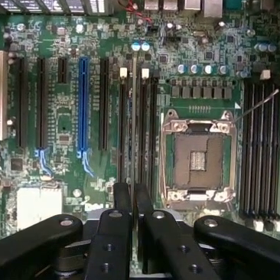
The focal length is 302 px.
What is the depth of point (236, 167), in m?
0.302
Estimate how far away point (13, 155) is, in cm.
30.4
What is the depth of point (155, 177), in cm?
30.2
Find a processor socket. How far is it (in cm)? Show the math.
Pixel: (197, 160)
Edges: (196, 202), (199, 119)
Size in pixels = sqrt((199 - 196)^2 + (202 - 119)^2) = 83 px
True size: about 8.3 cm
Depth = focal length * true size / size in pixels = 302 * 8.3 / 83 = 30.2 cm
